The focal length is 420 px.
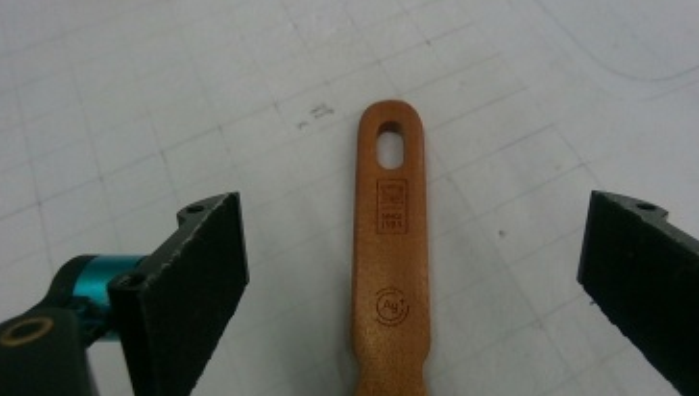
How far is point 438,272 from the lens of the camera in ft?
0.463

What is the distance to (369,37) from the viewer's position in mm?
182

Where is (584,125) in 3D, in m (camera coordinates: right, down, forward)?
(0.092, -0.028, 0.159)

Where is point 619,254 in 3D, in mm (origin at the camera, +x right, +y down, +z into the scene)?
(54, 11, 81)

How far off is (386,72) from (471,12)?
0.164ft

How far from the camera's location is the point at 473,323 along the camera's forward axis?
134 millimetres

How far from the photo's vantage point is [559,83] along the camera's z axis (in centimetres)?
16.7

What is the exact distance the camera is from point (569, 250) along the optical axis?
0.462 ft

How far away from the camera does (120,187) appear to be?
0.532 feet

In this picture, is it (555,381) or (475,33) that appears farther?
(475,33)

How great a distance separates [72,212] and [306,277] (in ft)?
0.305

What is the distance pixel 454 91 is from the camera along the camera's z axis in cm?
16.8

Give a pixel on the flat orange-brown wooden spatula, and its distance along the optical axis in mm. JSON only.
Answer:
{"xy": [390, 285], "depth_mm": 131}

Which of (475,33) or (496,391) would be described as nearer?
(496,391)

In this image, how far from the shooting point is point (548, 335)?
13.1 centimetres

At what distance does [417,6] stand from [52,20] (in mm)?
169

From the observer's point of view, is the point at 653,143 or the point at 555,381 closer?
the point at 555,381

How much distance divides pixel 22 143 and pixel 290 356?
0.140 metres
